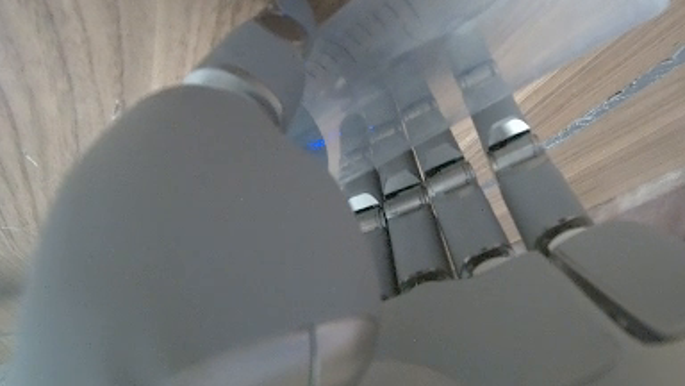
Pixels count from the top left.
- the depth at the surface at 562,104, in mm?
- approx. 219 mm
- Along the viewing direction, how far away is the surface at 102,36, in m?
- approx. 0.139 m
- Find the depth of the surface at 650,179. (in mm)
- approx. 384 mm
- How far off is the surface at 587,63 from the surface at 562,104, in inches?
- approx. 1.4 in
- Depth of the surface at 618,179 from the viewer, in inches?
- approx. 14.4 in
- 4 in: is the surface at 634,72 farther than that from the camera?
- yes
